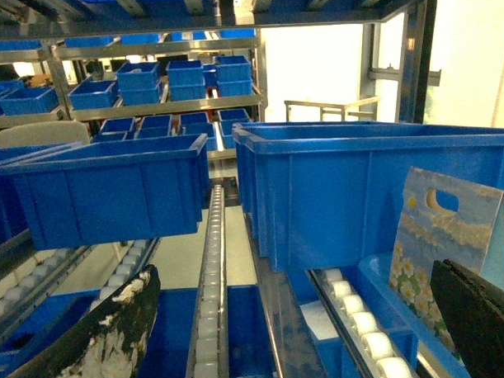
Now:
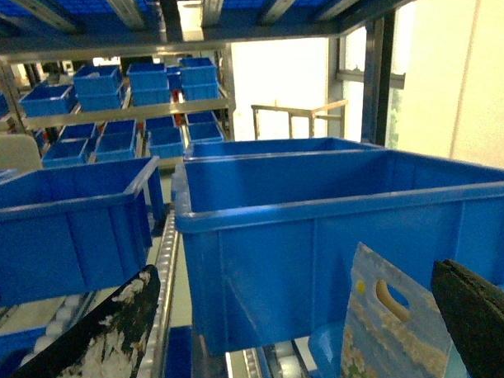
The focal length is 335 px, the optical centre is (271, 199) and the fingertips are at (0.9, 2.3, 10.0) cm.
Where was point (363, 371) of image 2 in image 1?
[412, 275]
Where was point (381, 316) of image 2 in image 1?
[431, 218]
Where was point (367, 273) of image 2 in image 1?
[419, 188]
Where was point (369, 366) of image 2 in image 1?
[418, 268]
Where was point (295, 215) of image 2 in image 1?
[354, 147]
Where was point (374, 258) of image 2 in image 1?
[425, 174]
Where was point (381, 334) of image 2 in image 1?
[431, 234]
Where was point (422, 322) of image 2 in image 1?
[470, 208]
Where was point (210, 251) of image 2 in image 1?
[281, 173]
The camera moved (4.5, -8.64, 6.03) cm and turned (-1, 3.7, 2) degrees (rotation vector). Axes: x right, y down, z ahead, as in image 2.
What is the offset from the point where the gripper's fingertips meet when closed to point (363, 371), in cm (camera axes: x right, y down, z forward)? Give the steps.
Same point in image 1: (412, 275)
Lens distortion: small
Without the rotation = (412, 275) rotated by (1, -3.7, -2) degrees = (389, 263)
Shift in y = 263 − 371 = -108 px
Pixels from centre = 263 − 199 = 64 px
Depth = (focal length × move down − pixels from centre × move ahead) / shift = (335 × (-8.64) − 64 × 6.03) / (-108) = (-2894.4 − 385.92) / (-108) = -3280.32 / (-108) = 30.4 cm
Right of the camera ≈ 8.4 cm
Down from the camera ≈ 15.8 cm
Offset = (right, down, depth) − fingertips = (8.4, 15.8, 30.4) − (0.9, 2.3, 10.0) = (7.5, 13.5, 20.4) cm
Is that point where the fingertips would close? no
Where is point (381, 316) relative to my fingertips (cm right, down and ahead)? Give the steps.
Same point in image 1: (431, 218)
Lens distortion: small
Without the rotation = (431, 218) rotated by (1, -3.7, -2) degrees = (406, 207)
Shift in y = 207 − 316 = -109 px
Pixels from centre = 207 − 199 = 8 px
Depth = (focal length × move down − pixels from centre × move ahead) / shift = (335 × (-8.64) − 8 × 6.03) / (-109) = (-2894.4 − 48.24) / (-109) = -2942.64 / (-109) = 27.0 cm
Right of the camera = (x − centre x) × depth / focal length = (381 − 271) × 27.0 / 335 = 8.9 cm
Down from the camera = (y − centre y) × depth / focal length = (316 − 199) × 27.0 / 335 = 9.4 cm
Offset = (right, down, depth) − fingertips = (8.9, 9.4, 27.0) − (0.9, 2.3, 10.0) = (8.0, 7.1, 17.0) cm
Is that point where the fingertips would close? no
